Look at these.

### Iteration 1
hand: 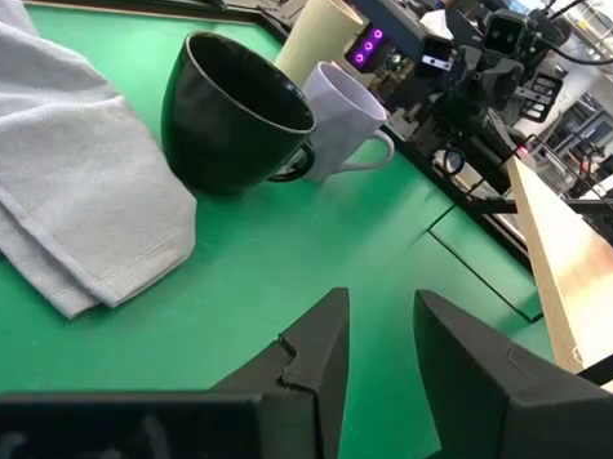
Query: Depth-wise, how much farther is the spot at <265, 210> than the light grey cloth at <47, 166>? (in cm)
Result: ~13.4 centimetres
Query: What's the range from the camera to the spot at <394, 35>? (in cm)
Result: ~98.0 centimetres

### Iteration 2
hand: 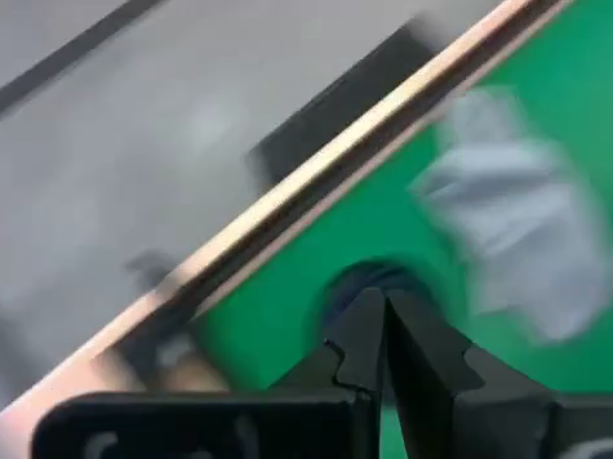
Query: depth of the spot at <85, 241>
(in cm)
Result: ~138.1 centimetres
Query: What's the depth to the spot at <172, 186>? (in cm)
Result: ~140.2 centimetres
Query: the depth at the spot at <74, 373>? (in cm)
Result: ~44.7 centimetres
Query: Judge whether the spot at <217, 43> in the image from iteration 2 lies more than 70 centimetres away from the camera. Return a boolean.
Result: True
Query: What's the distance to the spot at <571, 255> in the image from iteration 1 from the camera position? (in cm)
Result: ~30.6 centimetres
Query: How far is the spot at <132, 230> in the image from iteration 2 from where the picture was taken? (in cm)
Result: ~137.5 centimetres
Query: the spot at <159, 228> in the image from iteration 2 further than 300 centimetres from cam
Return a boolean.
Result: False
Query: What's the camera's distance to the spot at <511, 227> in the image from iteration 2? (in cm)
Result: ~41.8 centimetres
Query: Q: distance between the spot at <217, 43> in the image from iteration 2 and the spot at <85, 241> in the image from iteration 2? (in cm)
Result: ~82.2 centimetres
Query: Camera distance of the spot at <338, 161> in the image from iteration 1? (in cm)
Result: ~45.2 centimetres
